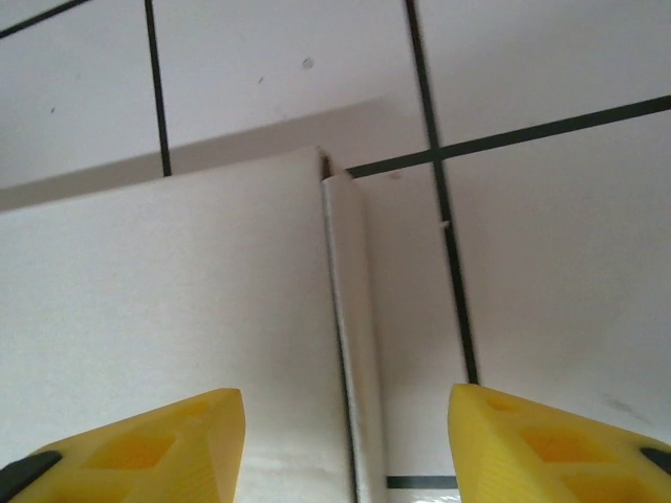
Q: distance between point (571, 87) and the bare gridded table at (545, 263)? Use cm.
Answer: Best guess: 5.1 cm.
Give me the range from the camera to the bare gridded table at (545, 263). Use cm.
Answer: Roughly 11.9 cm.
What depth does the camera see point (598, 320) at? Use cm.
Answer: 11.5 cm, roughly.
Work out how far point (513, 219) is from point (135, 114). Use cm.
Answer: Roughly 14.7 cm in a straight line.
how far away is point (141, 418) from the camera in this shot
Use cm.
Answer: The depth is 7.5 cm.
In terms of distance from the camera, does point (61, 28) exceed point (571, 87)? Reply YES or NO.
Answer: YES
Am I right that point (81, 459) is closer to the camera than point (513, 219), or not? Reply YES or NO.
Answer: YES
Camera-to-point (135, 114) range? Use cm.
Answer: I'd say 16.5 cm.
